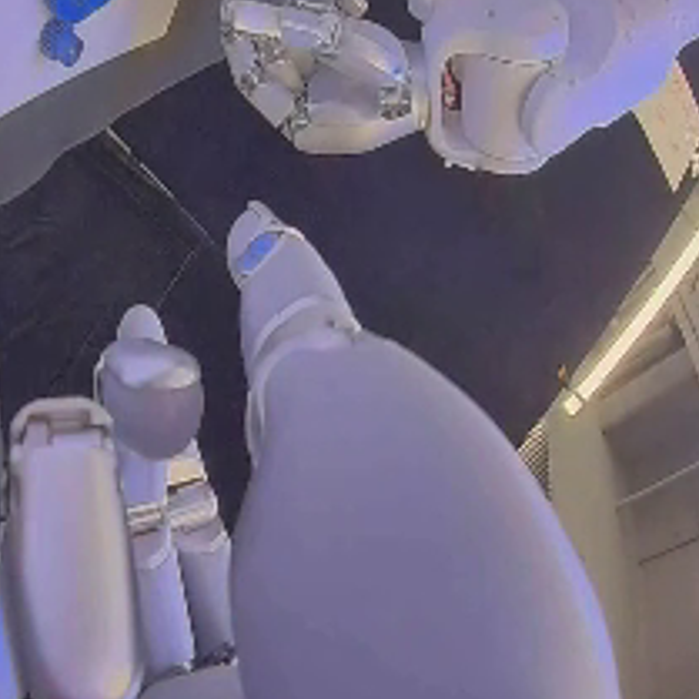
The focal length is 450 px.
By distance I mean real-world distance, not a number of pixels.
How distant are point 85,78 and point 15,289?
1.636ft

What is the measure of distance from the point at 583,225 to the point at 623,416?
199.0 centimetres

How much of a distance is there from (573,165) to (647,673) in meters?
2.227

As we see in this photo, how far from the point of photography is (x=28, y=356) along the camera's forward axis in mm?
613

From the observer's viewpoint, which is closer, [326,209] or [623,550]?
[326,209]

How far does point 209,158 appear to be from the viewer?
92.4 cm

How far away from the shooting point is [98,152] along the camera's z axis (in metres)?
0.784

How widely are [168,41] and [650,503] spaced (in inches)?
118.64

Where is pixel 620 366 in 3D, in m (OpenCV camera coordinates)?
(1.672, 0.057, 2.543)

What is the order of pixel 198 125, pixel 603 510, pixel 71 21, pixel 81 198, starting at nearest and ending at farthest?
pixel 71 21 < pixel 81 198 < pixel 198 125 < pixel 603 510

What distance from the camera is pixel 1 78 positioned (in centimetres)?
18.5

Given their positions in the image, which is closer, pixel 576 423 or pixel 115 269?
pixel 115 269

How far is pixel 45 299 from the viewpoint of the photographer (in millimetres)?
652

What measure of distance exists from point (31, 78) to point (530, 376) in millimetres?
1145

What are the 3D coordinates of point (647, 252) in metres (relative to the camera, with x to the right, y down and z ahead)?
(0.794, -0.213, 1.069)

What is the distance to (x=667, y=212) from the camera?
105.0 cm

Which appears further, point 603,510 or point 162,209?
point 603,510

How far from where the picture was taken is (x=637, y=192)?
1032mm

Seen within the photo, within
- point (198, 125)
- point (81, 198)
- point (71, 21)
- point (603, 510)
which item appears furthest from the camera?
point (603, 510)

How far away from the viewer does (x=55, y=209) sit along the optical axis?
689 millimetres

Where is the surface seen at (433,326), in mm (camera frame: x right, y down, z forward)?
(199, -46, 1072)

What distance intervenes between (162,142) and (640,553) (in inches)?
114.29

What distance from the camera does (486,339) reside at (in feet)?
3.590
